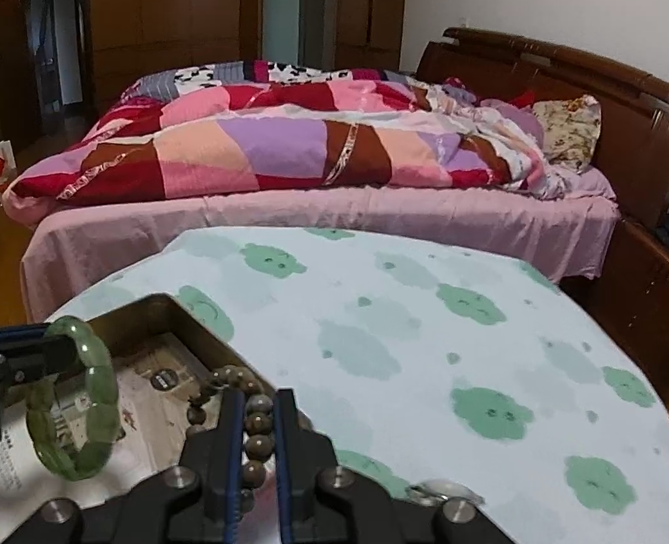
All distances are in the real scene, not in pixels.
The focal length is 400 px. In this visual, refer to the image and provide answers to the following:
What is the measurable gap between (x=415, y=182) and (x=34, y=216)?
0.949 m

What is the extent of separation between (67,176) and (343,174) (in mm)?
641

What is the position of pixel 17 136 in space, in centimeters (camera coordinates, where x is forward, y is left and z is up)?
(246.3, 264.6, 126.9)

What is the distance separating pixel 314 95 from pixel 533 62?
4.800 feet

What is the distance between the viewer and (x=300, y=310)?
31.8 centimetres

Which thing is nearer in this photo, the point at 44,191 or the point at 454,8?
the point at 44,191

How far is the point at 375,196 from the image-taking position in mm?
948

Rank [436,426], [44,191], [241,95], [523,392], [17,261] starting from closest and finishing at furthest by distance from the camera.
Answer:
1. [436,426]
2. [523,392]
3. [44,191]
4. [241,95]
5. [17,261]

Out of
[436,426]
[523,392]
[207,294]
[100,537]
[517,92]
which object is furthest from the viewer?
[517,92]

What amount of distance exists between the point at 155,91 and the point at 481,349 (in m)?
1.634

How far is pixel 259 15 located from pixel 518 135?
2.237m

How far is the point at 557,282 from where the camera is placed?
4.199 feet

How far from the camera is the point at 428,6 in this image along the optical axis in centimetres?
267.8

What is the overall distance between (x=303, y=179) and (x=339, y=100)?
1.458 ft

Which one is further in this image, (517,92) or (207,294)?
(517,92)

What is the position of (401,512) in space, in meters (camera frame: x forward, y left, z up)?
(0.072, -0.017, -0.050)

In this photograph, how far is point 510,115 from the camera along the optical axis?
56.63 inches

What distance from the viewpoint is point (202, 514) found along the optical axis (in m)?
0.065

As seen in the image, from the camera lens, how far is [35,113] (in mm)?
2804

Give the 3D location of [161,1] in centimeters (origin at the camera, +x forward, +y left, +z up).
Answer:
(231.7, 118.8, 214.2)

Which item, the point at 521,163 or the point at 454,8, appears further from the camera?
the point at 454,8

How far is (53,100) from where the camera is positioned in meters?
3.299

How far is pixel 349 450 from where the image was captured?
221mm
